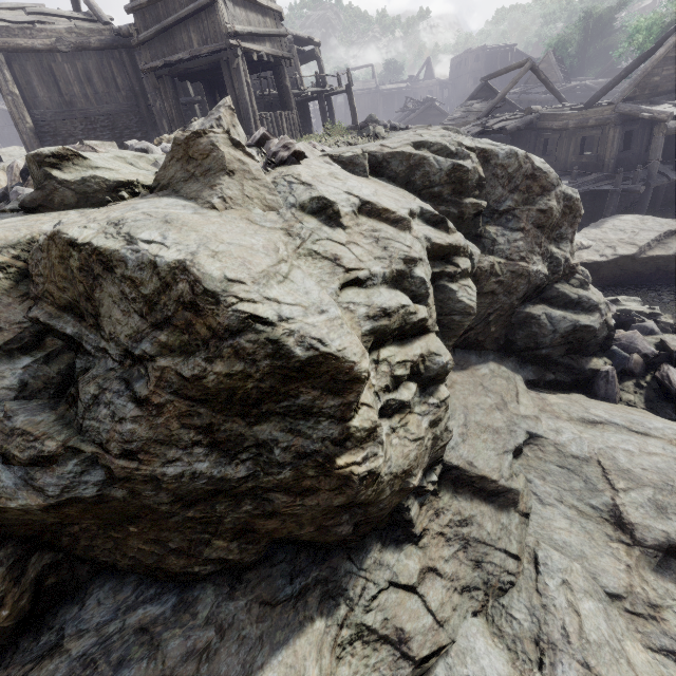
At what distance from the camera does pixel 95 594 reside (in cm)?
348

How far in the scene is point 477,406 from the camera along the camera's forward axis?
6.26m

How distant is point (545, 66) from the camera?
39.6 metres

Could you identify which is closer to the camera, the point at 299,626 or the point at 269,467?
the point at 269,467

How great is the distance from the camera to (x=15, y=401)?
8.97 feet

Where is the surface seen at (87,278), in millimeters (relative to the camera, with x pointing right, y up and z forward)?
(-2027, 482, 2730)

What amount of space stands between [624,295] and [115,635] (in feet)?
56.1

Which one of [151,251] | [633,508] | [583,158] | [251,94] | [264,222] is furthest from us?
[583,158]

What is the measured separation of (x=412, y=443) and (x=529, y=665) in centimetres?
297

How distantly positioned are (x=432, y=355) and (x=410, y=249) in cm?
139

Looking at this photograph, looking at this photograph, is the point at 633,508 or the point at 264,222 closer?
the point at 264,222

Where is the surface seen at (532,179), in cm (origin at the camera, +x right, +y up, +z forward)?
(426, 347, 739)

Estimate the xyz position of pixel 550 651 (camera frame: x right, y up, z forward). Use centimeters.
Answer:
(251, -369, 398)

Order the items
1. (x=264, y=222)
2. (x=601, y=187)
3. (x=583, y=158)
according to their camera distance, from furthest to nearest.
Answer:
(x=583, y=158)
(x=601, y=187)
(x=264, y=222)

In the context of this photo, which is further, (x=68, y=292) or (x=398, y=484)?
(x=398, y=484)

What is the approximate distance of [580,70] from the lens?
46.2 m

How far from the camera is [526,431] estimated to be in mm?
6137

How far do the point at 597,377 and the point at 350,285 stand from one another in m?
7.86

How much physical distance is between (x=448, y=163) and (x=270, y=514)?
640 cm

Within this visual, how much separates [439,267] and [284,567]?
15.0ft

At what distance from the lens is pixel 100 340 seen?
9.41 feet

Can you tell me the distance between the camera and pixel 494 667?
3.94 metres

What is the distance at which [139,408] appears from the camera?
2.61 m
